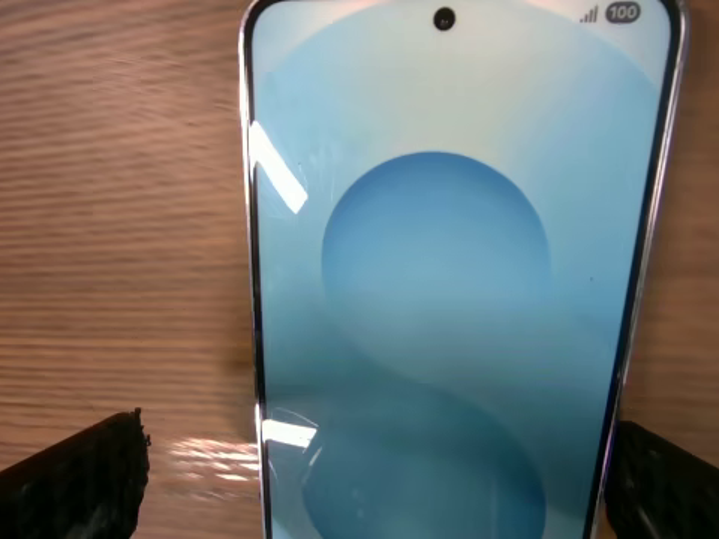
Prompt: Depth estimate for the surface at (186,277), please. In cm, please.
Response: 11.0

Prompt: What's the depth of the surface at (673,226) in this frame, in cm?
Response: 8.4

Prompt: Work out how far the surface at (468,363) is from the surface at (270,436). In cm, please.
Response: 4.7

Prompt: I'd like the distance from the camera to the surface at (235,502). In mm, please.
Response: 123

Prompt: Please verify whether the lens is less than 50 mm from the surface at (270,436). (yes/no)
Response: No

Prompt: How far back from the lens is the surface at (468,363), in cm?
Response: 9.7

